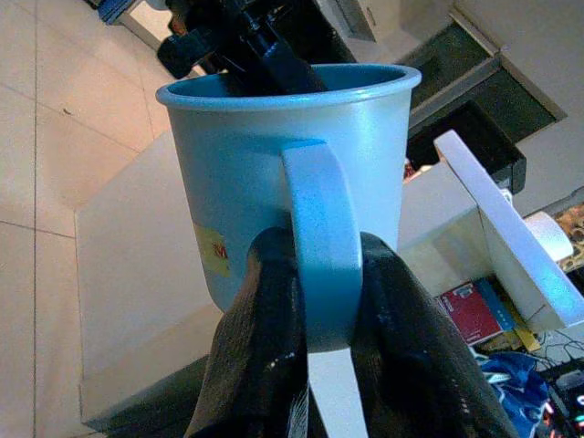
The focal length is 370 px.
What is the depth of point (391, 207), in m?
0.129
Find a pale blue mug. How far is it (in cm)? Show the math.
Location: (311, 163)
Endpoints: (289, 95), (312, 351)
Span in the image = √((312 - 289)² + (351 - 95)²) = 257 px
True span ≈ 5.7 cm
Depth = focal length × true span / span in the image = 370 × 5.7 / 257 = 8.2 cm
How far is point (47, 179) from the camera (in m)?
1.069
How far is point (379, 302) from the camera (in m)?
0.065
